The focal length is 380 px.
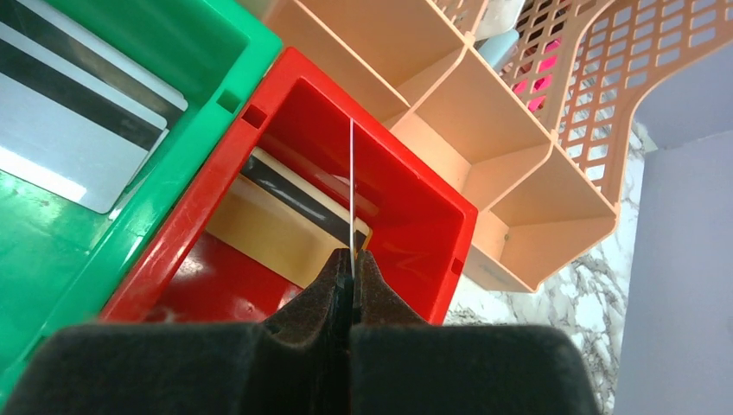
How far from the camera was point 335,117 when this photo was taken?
157 mm

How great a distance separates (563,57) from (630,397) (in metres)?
0.368

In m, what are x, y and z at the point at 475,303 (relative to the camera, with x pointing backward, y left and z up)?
(-0.292, -0.084, -0.073)

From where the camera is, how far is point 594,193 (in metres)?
0.242

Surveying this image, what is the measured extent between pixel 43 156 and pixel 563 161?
267mm

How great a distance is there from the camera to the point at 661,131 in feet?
1.673

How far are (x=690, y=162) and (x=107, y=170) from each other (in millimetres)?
633

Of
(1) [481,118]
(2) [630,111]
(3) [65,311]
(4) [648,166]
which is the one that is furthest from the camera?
(4) [648,166]

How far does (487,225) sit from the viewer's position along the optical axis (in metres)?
0.305

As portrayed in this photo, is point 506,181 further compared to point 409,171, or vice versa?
point 506,181

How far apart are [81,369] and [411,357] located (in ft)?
0.092

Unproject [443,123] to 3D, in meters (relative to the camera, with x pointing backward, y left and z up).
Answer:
(-0.239, -0.048, 0.055)

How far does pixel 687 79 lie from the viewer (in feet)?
1.442

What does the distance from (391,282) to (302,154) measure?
0.270ft

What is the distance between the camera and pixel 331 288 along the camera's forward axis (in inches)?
3.96

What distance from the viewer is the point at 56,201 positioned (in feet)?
0.522

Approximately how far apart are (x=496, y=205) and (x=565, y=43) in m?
0.125

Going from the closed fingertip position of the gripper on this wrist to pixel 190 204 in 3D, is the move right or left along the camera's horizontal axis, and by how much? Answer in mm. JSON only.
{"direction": "left", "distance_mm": 50}

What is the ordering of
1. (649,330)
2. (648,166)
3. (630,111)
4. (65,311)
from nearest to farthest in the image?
(65,311) → (630,111) → (649,330) → (648,166)

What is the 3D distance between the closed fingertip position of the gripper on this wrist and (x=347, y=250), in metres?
0.008

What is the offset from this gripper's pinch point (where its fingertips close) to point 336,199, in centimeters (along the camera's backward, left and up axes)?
(-7.7, 1.4, 2.5)

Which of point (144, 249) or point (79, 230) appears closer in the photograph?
point (144, 249)

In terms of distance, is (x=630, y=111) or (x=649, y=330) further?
(x=649, y=330)

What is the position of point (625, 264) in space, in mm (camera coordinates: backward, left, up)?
(-434, -300, -64)

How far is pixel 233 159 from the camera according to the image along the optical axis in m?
0.126

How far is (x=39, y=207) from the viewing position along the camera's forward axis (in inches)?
6.13

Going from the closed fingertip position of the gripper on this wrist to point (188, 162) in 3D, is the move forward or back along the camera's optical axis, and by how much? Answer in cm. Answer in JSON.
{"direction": "back", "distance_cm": 3.0}
